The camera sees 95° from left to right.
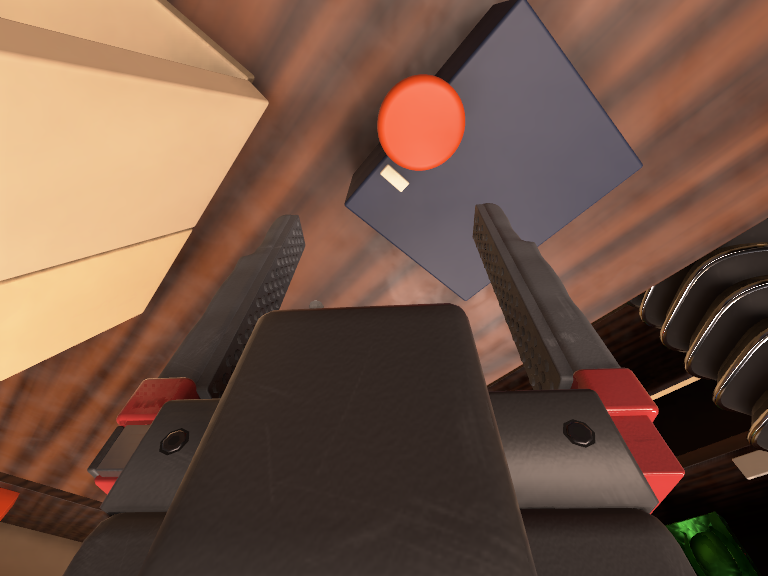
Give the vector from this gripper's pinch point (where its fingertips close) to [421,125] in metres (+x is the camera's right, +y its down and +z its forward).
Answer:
(0.017, -0.050, 0.006)

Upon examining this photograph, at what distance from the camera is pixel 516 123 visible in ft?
0.643

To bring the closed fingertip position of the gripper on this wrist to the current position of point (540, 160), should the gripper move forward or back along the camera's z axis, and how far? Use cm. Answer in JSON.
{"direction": "forward", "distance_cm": 4.1}

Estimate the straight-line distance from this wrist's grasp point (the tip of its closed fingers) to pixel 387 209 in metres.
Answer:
0.065

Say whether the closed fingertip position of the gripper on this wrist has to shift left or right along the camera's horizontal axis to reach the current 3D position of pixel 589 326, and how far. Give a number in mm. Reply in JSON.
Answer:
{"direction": "right", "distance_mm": 51}

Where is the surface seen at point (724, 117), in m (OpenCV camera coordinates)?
(0.239, -0.120, 0.245)

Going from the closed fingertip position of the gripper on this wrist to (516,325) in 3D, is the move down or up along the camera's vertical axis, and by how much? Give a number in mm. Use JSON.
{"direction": "down", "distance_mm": 41}

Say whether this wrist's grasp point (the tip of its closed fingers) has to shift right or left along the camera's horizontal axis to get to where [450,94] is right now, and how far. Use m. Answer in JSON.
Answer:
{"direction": "right", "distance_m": 0.030}

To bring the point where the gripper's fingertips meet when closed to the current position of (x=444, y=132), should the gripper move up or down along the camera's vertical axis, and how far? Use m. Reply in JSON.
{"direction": "up", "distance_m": 0.048}

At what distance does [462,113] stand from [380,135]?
41mm

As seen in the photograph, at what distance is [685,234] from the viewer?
0.979 feet

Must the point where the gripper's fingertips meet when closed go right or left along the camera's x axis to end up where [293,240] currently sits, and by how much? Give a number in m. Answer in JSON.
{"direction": "left", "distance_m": 0.041}

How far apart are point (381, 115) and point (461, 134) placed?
0.134 feet

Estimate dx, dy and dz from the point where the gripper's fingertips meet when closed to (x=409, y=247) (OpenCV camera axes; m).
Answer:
(0.016, 0.001, 0.078)

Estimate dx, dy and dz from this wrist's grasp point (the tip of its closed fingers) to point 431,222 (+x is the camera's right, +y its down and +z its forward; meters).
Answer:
(0.030, -0.014, 0.066)

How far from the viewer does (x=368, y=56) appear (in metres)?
0.229

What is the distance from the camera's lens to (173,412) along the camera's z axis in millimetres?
65

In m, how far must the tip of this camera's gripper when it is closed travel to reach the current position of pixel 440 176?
0.070

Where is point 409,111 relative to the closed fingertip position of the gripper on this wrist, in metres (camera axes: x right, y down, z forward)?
(0.011, -0.055, 0.002)

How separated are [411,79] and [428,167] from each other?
0.041 metres
